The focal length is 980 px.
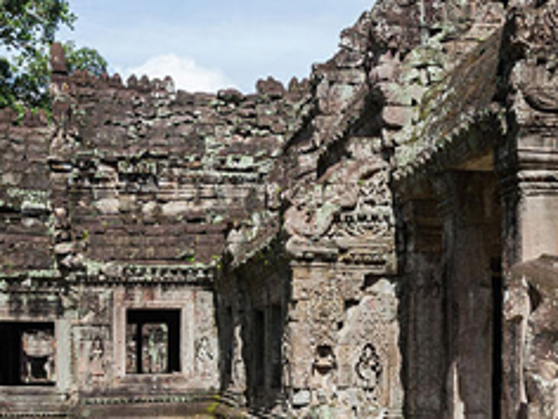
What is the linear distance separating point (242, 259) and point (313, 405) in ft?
11.6

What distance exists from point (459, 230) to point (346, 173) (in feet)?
5.56

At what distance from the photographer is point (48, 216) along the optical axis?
17101 mm

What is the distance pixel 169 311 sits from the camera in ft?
55.2

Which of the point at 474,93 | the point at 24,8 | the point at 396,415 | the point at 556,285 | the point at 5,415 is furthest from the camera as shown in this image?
the point at 24,8

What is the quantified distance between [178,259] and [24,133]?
431 centimetres

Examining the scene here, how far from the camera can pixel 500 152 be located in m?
7.50

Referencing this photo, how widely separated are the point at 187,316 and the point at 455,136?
8.83 metres

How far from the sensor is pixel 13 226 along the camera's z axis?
16.8m

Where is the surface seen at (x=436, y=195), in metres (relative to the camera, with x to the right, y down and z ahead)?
(1.51, -0.14, 9.37)

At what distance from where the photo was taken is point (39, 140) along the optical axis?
1844 centimetres

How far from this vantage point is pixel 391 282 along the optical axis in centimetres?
1028

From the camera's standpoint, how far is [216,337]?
16239 mm

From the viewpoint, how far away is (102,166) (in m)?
17.9

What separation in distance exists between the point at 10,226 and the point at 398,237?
8.75 meters

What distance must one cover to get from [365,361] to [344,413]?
0.58 metres

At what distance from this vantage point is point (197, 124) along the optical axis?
738 inches

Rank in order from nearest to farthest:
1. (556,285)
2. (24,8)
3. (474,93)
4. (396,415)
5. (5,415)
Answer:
1. (556,285)
2. (474,93)
3. (396,415)
4. (5,415)
5. (24,8)

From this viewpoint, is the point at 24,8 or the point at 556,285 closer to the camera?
the point at 556,285

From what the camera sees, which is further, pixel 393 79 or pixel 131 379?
pixel 131 379

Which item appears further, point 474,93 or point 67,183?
point 67,183

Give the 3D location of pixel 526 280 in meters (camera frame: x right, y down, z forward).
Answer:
(1.67, 0.48, 6.55)

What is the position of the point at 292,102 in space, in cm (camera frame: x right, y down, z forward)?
(26, -207, 1922)
